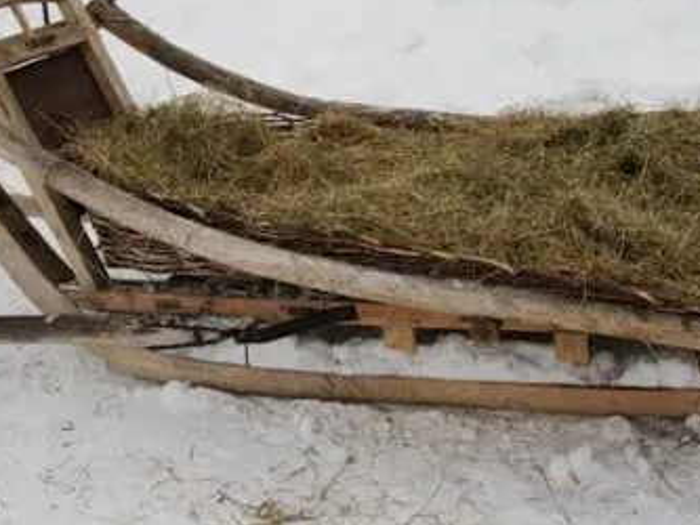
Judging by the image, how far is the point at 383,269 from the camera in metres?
2.59

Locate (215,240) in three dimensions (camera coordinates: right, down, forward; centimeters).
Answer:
(-38, -7, 272)

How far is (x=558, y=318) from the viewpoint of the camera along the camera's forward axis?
2430 mm

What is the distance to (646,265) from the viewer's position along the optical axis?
2.64 metres

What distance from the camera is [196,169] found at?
3.48m

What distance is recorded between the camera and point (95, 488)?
2.83 meters

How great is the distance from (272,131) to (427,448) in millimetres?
1469

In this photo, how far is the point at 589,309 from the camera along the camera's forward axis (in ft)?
7.88

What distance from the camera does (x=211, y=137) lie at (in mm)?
3637

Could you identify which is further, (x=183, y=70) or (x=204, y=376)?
(x=183, y=70)

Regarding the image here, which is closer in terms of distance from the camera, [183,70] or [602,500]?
[602,500]

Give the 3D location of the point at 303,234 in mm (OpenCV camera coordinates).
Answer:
(-130, -83, 2747)

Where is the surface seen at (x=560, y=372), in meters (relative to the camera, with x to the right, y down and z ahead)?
(0.65, 0.34, 2.99)

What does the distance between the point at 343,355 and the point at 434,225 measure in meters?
0.56

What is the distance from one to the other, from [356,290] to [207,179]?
1072mm

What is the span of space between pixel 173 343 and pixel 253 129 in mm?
1043

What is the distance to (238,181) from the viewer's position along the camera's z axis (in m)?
3.43

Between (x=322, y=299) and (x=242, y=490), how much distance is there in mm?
577

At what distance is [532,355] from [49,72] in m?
2.04

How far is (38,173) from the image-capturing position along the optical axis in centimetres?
294
